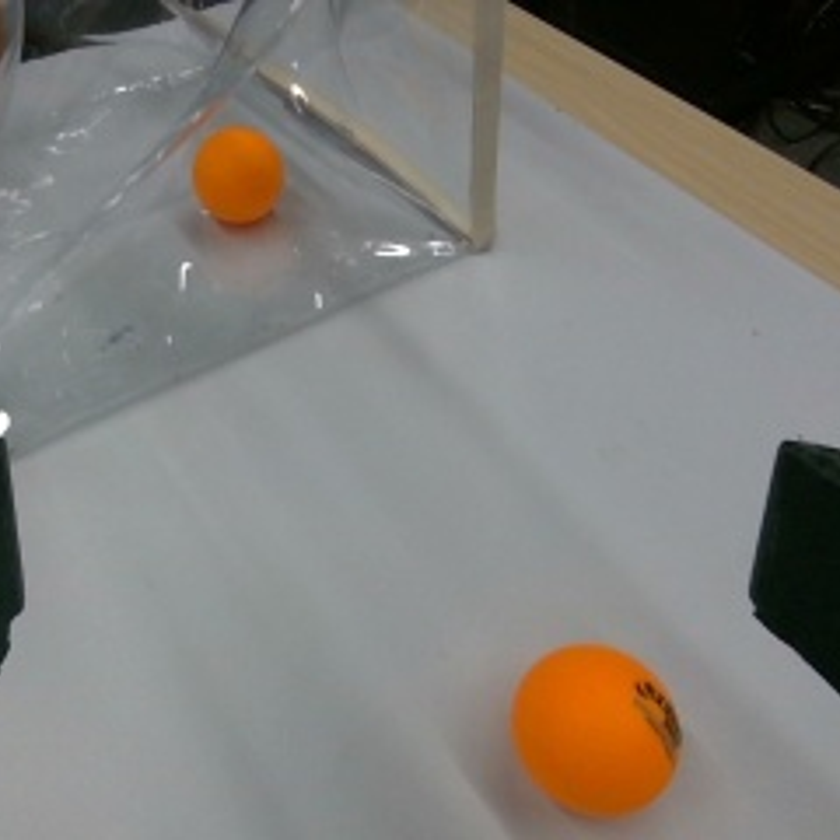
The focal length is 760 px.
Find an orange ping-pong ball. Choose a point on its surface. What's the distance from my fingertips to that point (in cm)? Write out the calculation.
Where the fingertips would meet: pixel (380, 463), depth ≈ 11.2 cm
Orange ping-pong ball: pixel (596, 736), depth ≈ 17.2 cm
Forward = object depth − fingertip depth = 17.2 − 11.2 = 6.0 cm
Right of the fingertips ≈ 5.4 cm
Down from the fingertips ≈ 6.6 cm
Straight-line distance = √(forward² + right² + down²) = √(6.0² + 5.4² + 6.6²) = 10.4 cm
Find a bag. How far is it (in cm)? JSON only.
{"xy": [106, 183], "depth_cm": 36.5}
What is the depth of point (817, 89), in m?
1.592
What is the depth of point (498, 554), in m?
0.241
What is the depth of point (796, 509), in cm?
8.2
